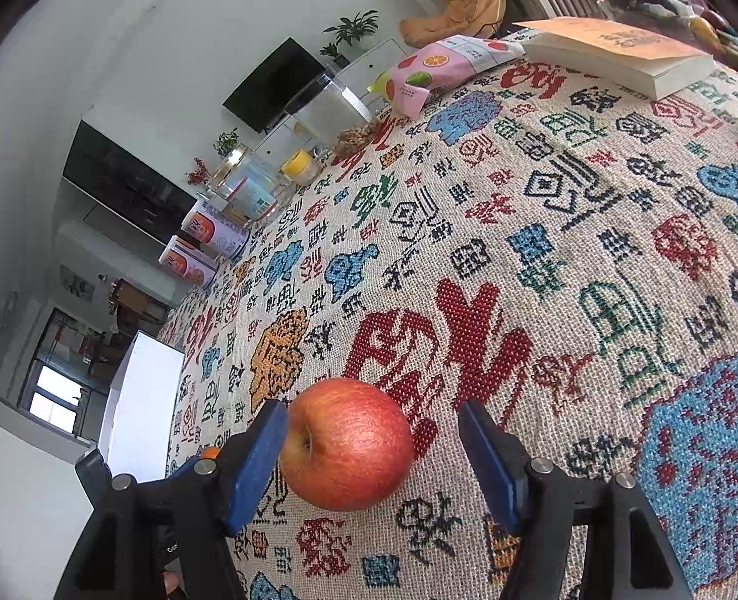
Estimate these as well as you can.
How much more remote from the camera is pixel (490, 106) than the red apple at (348, 442) in centimeters? -> 14.1 centimetres
distance from camera to the snack bag at (437, 69) in centimeters? -> 29.7 centimetres
How far back from the lens is pixel (262, 120) in centimeters? -> 238.8 centimetres
How far from the camera would you say pixel (419, 550) is in centimeters? -> 11.2 centimetres
Along the viewing direction, how far away is pixel (505, 132) in centimeters? -> 22.0 centimetres
the depth at pixel (274, 555) in centimeters? -> 15.9 centimetres
Compute the norm of the vector from the snack bag at (437, 69) to pixel (419, 550). (in centimeters) -> 44.6 centimetres
Give me the range from the camera to pixel (146, 399). (in centimeters) -> 38.1 centimetres
